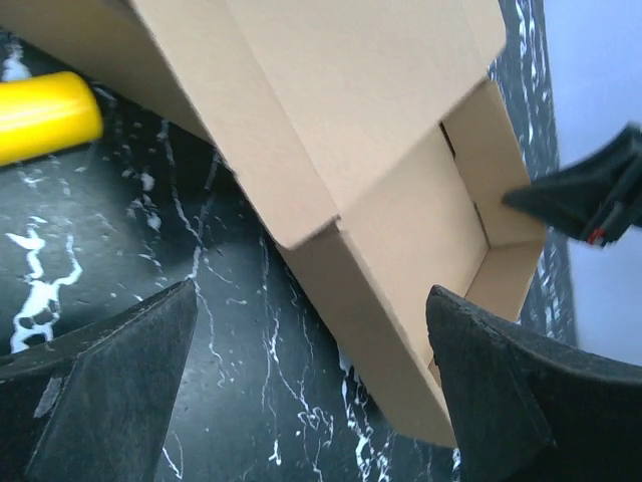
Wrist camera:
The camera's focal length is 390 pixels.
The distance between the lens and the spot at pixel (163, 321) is 4.6in.
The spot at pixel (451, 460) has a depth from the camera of 14.9in.
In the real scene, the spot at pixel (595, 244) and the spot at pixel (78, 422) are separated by 16.6in, point to point.
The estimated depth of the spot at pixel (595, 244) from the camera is 14.3in.
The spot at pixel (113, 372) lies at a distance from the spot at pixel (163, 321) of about 1.2in.
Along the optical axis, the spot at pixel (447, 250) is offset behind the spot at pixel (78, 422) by 12.4in.
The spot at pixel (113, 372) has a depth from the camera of 3.5in.
